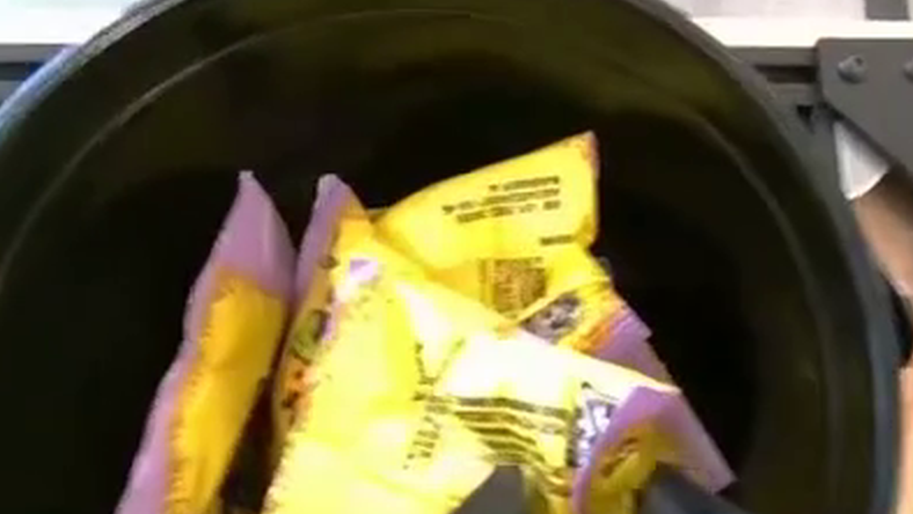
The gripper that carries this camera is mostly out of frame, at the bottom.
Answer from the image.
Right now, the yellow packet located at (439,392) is 3.0cm from the gripper tips.
